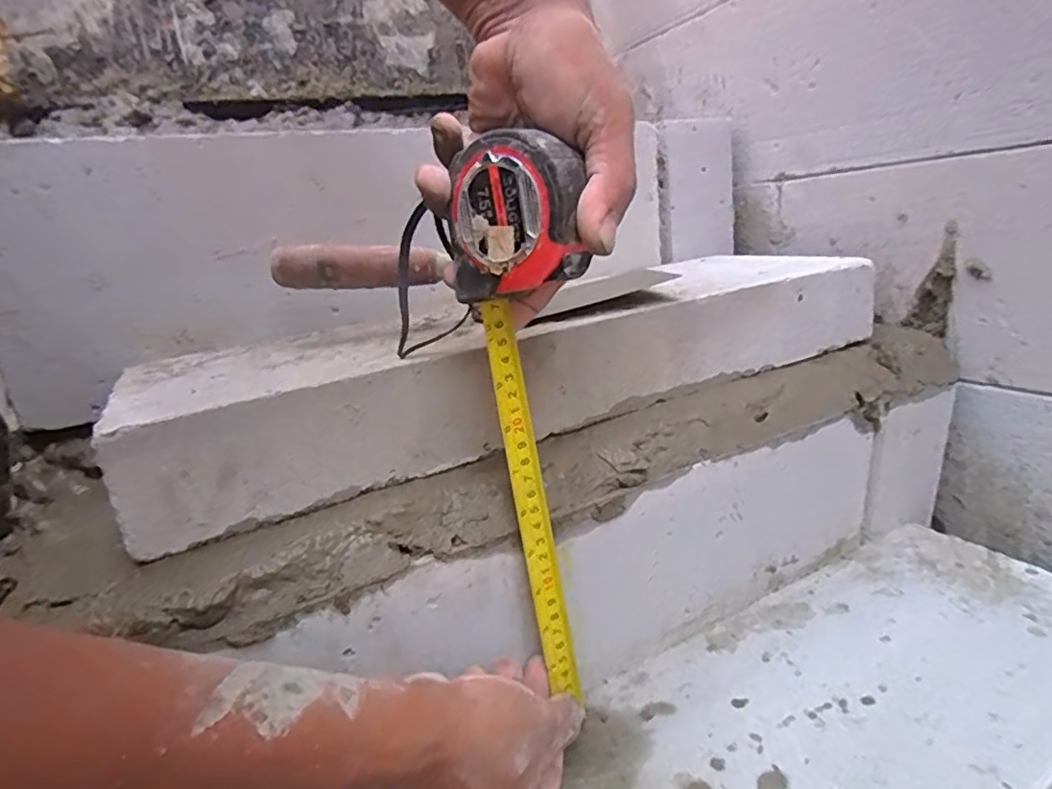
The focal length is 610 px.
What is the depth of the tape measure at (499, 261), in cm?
34.2
